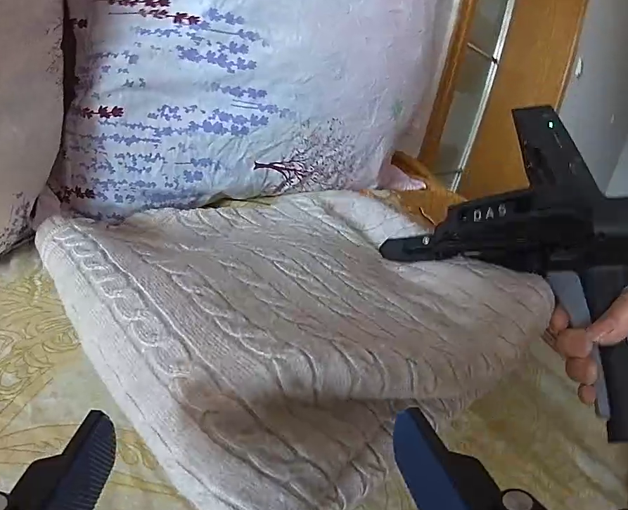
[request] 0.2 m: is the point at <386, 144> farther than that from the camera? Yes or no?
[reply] yes
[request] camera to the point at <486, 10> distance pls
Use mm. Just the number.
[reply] 1326
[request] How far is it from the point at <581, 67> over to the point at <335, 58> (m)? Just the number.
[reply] 1.621
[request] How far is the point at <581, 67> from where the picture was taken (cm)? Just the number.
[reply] 139.2
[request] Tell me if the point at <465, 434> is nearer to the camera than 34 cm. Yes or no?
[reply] yes
